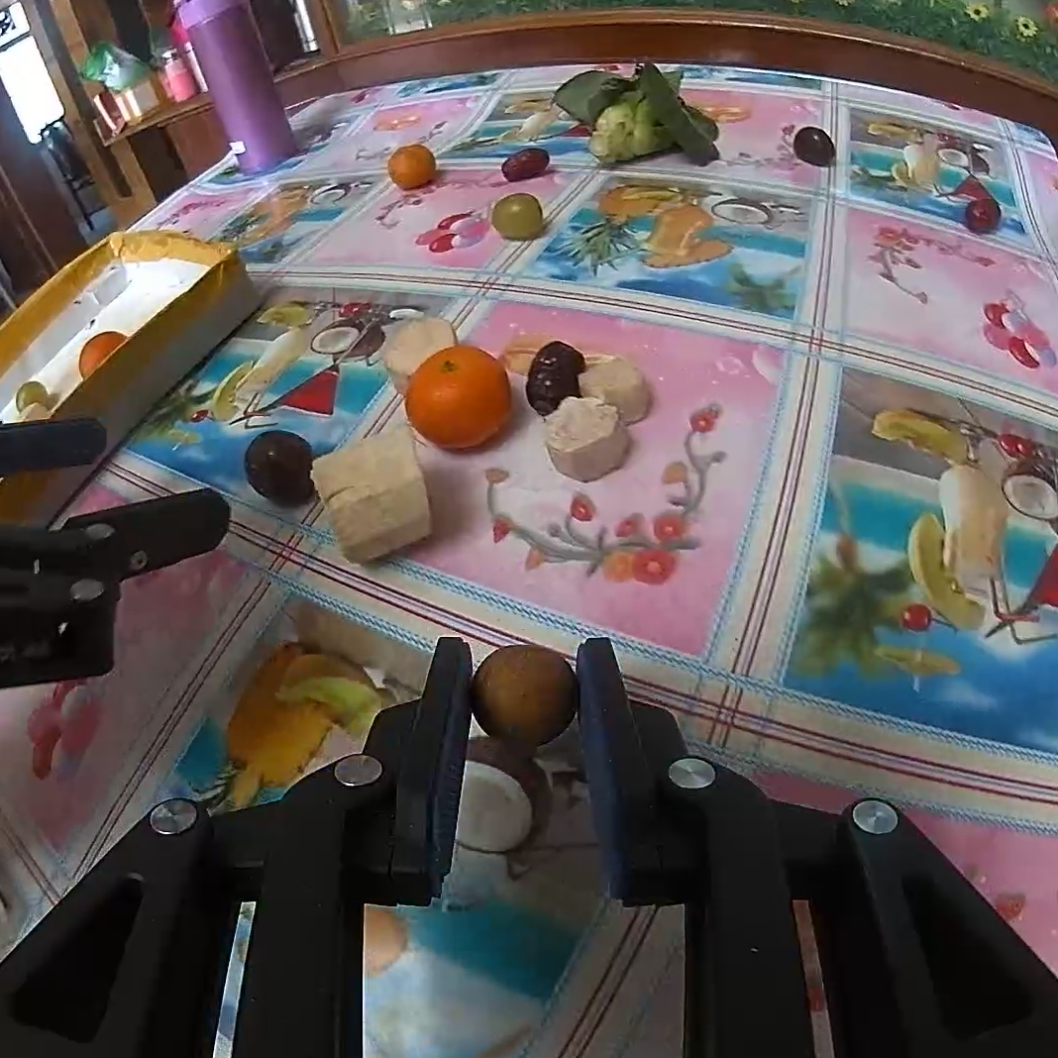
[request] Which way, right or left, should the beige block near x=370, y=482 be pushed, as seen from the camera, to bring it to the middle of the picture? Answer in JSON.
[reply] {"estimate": "right"}
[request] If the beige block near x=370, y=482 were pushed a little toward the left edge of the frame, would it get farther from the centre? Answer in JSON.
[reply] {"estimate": "yes"}
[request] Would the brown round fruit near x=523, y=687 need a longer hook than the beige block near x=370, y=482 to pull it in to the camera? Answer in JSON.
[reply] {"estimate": "no"}
